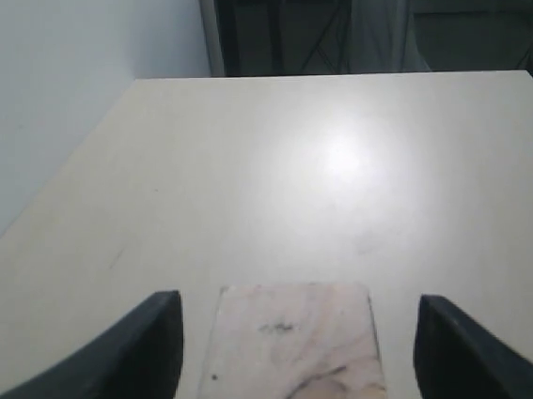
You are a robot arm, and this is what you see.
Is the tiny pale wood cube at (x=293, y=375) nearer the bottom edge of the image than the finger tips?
yes
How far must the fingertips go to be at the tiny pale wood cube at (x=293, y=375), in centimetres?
2.2 cm
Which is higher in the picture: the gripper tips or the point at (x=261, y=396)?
the gripper tips
